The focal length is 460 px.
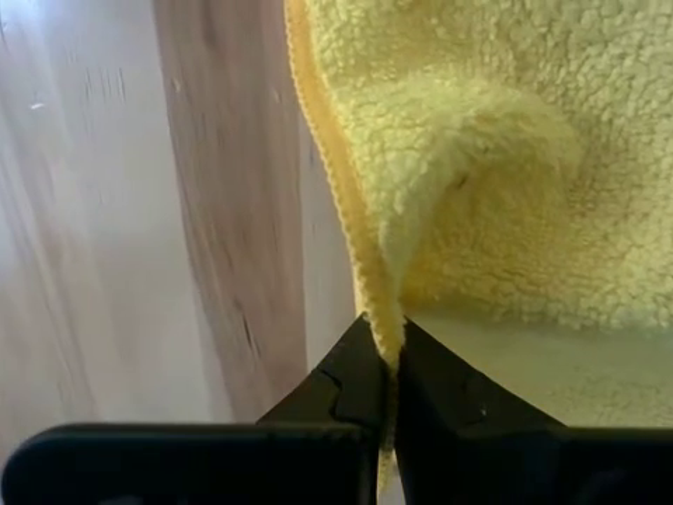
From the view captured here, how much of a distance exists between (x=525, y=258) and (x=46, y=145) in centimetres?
16.1

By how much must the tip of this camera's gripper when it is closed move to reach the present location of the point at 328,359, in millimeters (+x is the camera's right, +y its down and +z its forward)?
(-14, -2, -31)

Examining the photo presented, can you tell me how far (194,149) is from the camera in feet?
0.464

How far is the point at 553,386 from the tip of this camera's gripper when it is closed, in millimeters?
48

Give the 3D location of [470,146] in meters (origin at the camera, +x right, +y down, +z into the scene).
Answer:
(0.030, -0.024, 0.102)

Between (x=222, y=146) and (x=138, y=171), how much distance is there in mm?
34

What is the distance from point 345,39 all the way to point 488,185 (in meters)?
0.048

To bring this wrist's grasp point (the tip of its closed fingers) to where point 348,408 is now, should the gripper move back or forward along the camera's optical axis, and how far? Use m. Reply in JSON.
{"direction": "back", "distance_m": 0.048}

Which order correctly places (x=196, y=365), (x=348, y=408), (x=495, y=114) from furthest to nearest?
(x=196, y=365), (x=495, y=114), (x=348, y=408)

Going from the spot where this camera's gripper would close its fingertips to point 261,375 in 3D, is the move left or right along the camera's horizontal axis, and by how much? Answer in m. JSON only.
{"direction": "left", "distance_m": 0.040}

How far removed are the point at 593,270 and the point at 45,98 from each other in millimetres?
174

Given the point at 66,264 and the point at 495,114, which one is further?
the point at 66,264

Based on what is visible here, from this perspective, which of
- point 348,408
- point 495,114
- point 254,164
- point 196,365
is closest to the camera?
point 348,408

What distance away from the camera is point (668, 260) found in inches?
3.93

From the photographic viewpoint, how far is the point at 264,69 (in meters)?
0.125

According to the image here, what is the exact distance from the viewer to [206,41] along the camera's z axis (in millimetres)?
127

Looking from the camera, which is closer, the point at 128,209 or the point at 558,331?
the point at 558,331

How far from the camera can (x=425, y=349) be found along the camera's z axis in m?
0.083

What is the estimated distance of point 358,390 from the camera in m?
0.067

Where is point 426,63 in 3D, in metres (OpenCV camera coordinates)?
(0.021, -0.045, 0.107)

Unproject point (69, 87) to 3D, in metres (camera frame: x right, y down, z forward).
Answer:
(-0.086, -0.053, 0.148)

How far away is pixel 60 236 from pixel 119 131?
0.055 m

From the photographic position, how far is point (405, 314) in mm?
118

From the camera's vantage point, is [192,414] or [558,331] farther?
[192,414]

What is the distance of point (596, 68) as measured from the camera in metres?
0.095

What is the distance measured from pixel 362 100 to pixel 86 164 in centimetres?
10.5

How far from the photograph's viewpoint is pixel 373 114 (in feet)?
0.348
